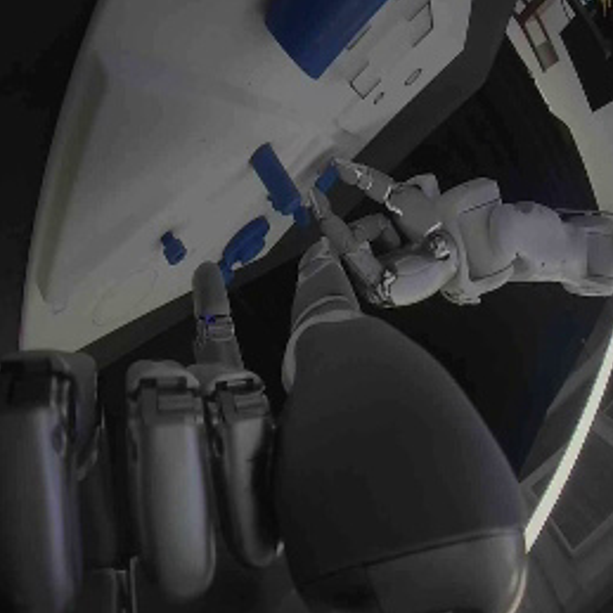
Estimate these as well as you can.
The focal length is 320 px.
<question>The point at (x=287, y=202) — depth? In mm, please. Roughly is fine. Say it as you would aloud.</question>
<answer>One hundred ninety-two millimetres</answer>
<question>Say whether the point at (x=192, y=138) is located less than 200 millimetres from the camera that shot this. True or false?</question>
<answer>True</answer>
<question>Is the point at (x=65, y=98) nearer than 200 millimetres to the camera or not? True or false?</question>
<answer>True</answer>
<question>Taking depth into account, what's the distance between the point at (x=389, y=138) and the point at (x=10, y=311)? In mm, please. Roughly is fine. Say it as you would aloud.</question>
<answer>Five hundred fourteen millimetres</answer>
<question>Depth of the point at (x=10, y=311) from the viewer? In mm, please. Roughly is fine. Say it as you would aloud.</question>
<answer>One hundred thirty-two millimetres</answer>
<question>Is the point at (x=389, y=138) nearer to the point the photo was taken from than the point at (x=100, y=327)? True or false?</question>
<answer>False</answer>
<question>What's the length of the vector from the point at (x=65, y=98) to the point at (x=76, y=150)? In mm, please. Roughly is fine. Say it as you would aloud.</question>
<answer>Seventeen millimetres</answer>
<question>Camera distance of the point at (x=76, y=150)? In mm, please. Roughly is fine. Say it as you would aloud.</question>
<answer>Ninety-one millimetres</answer>
